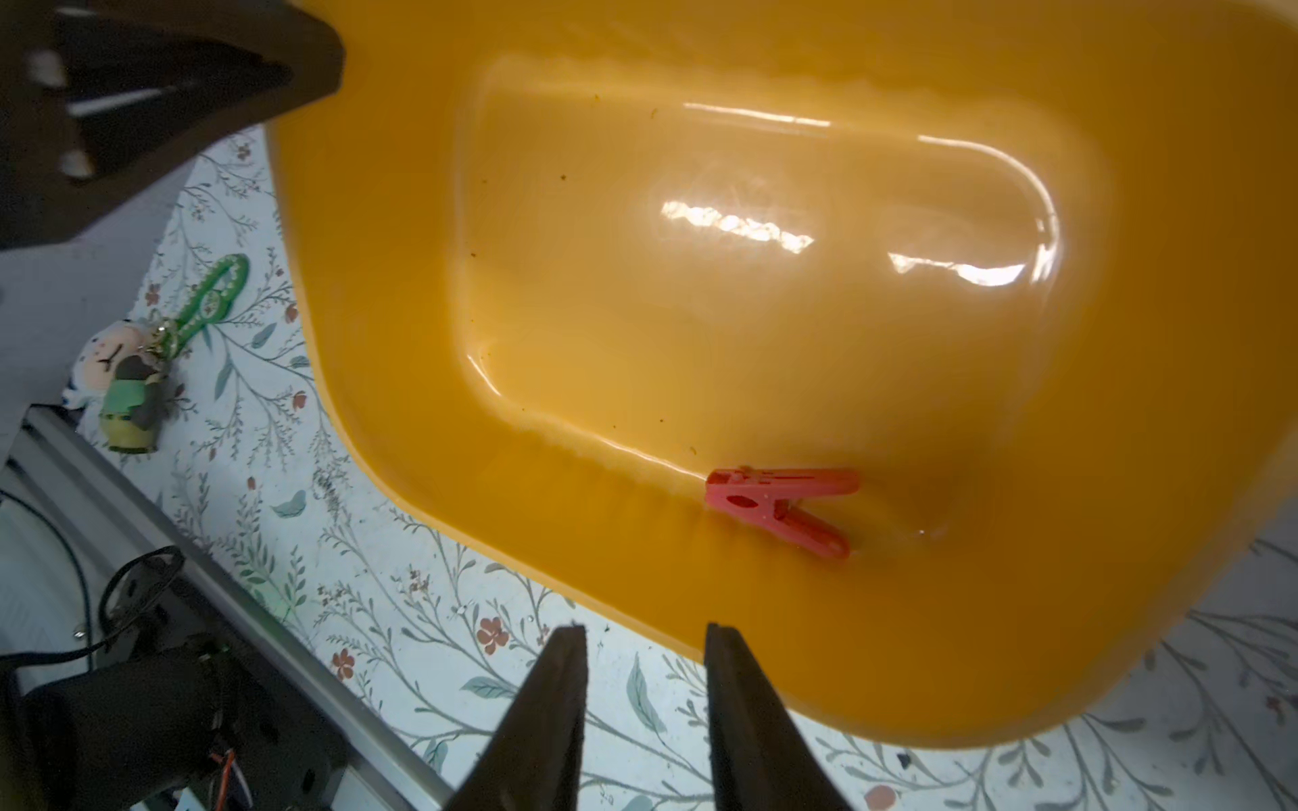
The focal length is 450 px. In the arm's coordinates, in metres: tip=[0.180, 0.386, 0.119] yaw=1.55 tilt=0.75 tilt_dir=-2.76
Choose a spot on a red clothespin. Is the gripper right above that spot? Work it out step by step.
Red clothespin: at (750, 494)
Where the gripper would land: (713, 597)
Gap right in the picture ≈ 0.012 m
Gap up in the picture ≈ 0.033 m
Picture right, in the arm's axes = (cos(yaw), sin(yaw)) = (cos(1.55), sin(1.55)) = (0.021, 1.000)
Picture up, in the arm's axes = (-sin(yaw), cos(yaw)) = (-1.000, 0.021)
Move = gap right × picture right + gap up × picture up = 0.012 × (0.021, 1.000) + 0.033 × (-1.000, 0.021) = (-0.033, 0.013) m
New position = tip + move = (0.180, 0.386) + (-0.033, 0.013) = (0.147, 0.399) m
Distance to move = √((-0.033)² + 0.013²) = 0.035 m
Lined up (within 0.02 m)? 0.035 ≥ 0.02, so no
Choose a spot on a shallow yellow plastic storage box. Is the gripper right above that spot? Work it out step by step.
Shallow yellow plastic storage box: at (908, 243)
Where the gripper would land: (713, 597)
Gap right in the picture ≈ 0.066 m
Gap up in the picture ≈ 0.101 m
Picture right, in the arm's axes = (cos(yaw), sin(yaw)) = (cos(1.55), sin(1.55)) = (0.021, 1.000)
Picture up, in the arm's axes = (-sin(yaw), cos(yaw)) = (-1.000, 0.021)
Move = gap right × picture right + gap up × picture up = 0.066 × (0.021, 1.000) + 0.101 × (-1.000, 0.021) = (-0.100, 0.068) m
New position = tip + move = (0.180, 0.386) + (-0.100, 0.068) = (0.080, 0.454) m
Distance to move = √((-0.100)² + 0.068²) = 0.121 m
Lined up (within 0.02 m)? 0.121 ≥ 0.02, so no
